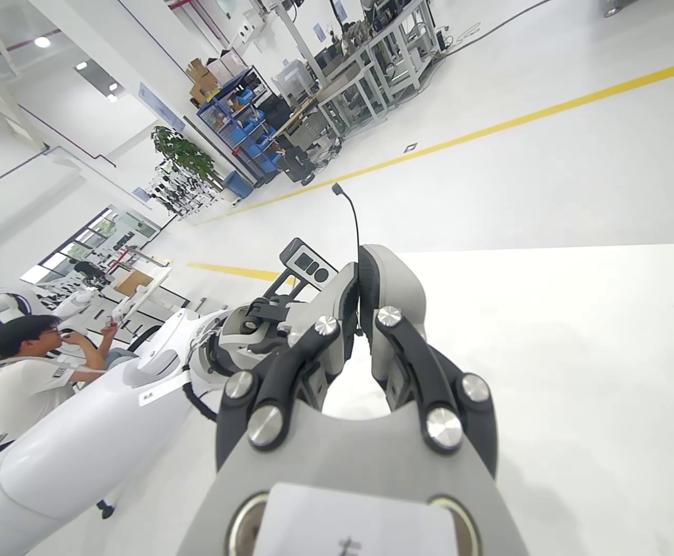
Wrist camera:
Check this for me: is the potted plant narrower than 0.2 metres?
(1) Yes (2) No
(2) No
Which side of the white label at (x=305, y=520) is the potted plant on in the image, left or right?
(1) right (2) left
(2) left
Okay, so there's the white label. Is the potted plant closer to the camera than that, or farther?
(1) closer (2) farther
(2) farther
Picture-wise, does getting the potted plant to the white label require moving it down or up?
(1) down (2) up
(1) down
